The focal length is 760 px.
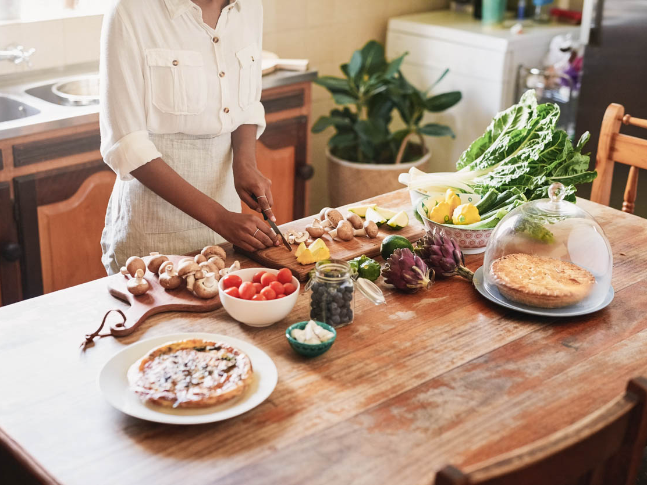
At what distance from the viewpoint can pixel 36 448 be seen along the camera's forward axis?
1.07 m

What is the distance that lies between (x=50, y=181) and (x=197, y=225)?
77cm

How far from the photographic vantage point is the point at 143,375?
120cm

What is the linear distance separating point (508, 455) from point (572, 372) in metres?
0.51

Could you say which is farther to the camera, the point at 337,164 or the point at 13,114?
the point at 337,164

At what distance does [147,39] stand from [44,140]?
2.77ft

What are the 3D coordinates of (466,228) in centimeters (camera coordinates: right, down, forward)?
(33, -3, 172)

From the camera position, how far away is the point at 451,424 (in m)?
1.14

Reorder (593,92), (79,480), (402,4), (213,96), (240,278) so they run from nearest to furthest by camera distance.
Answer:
(79,480), (240,278), (213,96), (593,92), (402,4)

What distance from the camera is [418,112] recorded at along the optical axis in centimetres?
349

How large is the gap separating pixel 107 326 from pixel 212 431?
37 cm

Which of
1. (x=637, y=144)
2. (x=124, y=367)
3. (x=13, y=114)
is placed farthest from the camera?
(x=13, y=114)

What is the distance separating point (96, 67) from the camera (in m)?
3.00

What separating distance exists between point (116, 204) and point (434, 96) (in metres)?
1.90

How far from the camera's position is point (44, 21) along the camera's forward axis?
284cm

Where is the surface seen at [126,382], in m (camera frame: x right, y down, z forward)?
(-0.31, 0.22, 1.20)

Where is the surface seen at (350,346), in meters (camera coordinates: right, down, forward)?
(0.05, 0.19, 1.36)

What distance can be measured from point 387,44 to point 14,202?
214cm

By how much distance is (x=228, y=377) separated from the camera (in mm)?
1196

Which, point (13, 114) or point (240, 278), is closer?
point (240, 278)

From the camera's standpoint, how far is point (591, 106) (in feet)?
10.6

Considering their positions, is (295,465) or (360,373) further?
(360,373)

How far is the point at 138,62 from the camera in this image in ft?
5.57
